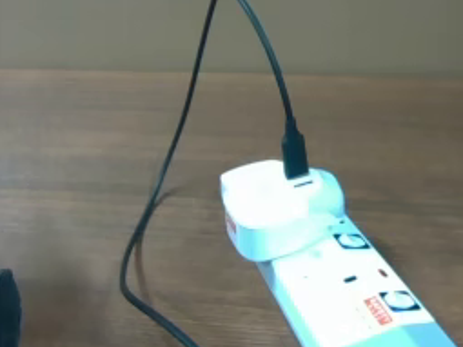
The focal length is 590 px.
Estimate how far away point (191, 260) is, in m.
0.383
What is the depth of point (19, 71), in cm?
67.7
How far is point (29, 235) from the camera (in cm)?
41.0
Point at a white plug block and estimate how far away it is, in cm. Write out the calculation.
Position in the image: (282, 211)
Edge pixels: (225, 223), (337, 186)
Apparent size = sqrt((337 - 225)^2 + (223 - 186)^2) = 118 px
Actual size ≈ 7.0 cm
Depth = focal length * actual size / apparent size = 590 * 7.0 / 118 = 35.0 cm
